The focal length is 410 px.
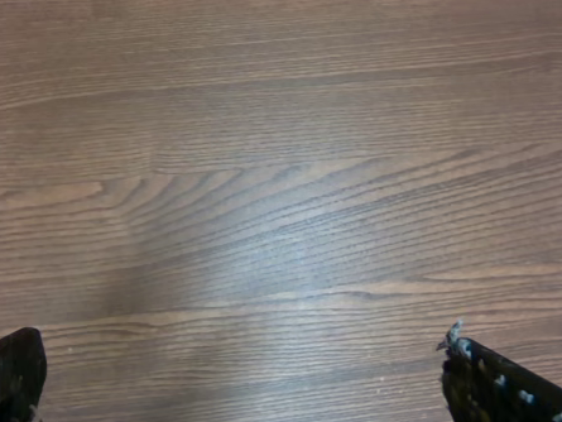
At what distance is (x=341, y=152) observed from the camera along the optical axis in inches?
16.21

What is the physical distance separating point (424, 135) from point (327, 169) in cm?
11.0

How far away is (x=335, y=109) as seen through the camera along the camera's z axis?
420 millimetres

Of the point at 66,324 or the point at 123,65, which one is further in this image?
the point at 123,65

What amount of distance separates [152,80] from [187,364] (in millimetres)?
271

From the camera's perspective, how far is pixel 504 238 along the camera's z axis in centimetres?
41.9

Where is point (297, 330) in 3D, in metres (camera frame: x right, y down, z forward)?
(0.014, 0.107, 0.371)

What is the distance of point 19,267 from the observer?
0.345m

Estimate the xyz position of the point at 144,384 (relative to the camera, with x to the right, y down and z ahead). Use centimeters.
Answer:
(-11.6, 14.8, 34.2)

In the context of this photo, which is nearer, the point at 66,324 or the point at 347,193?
the point at 66,324

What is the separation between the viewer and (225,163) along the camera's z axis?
39.2 cm

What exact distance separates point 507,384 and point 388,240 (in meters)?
0.329

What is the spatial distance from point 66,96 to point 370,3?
33.4cm

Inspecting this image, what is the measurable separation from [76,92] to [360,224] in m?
0.303

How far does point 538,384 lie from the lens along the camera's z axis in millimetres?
73

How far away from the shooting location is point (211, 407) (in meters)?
0.347

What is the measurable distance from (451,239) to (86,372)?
0.356 meters

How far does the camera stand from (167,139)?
0.388 meters

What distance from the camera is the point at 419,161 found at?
16.63 inches

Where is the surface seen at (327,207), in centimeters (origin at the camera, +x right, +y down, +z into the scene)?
(4.4, -0.3, 39.8)

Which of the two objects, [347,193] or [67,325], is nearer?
[67,325]
